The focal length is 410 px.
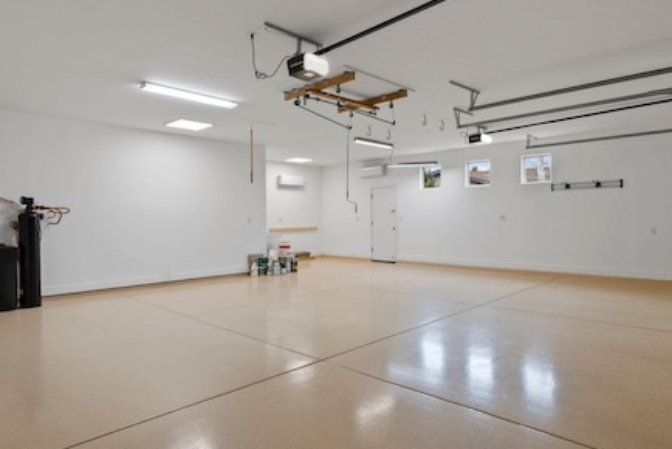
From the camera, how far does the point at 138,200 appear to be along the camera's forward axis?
7.84 metres

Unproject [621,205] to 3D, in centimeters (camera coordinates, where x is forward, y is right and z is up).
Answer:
(815, 574, 38)

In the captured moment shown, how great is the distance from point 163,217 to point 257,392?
6061mm

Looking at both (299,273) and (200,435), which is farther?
(299,273)

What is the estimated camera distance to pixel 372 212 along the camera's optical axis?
12304 mm

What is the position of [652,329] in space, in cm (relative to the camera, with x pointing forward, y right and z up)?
(459, 361, -119)

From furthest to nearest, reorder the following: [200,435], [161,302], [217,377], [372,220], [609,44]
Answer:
[372,220], [161,302], [609,44], [217,377], [200,435]

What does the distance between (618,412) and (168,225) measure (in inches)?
305

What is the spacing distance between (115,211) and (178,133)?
1.97 metres

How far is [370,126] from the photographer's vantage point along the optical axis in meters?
7.89

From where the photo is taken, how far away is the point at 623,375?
3252 mm

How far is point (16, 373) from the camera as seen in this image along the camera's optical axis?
345 cm

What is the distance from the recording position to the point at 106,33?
12.5 feet

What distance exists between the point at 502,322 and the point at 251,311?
10.7 ft

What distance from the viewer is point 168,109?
6423 mm

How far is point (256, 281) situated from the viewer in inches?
337

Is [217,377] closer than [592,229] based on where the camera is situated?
Yes

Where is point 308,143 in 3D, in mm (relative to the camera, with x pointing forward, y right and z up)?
(9400, -610, 1837)

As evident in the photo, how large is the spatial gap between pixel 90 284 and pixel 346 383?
596 cm

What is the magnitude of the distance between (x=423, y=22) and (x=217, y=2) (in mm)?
1711

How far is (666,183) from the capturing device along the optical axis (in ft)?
25.1

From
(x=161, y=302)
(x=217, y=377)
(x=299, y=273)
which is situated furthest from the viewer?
(x=299, y=273)

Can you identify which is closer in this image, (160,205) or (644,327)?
(644,327)
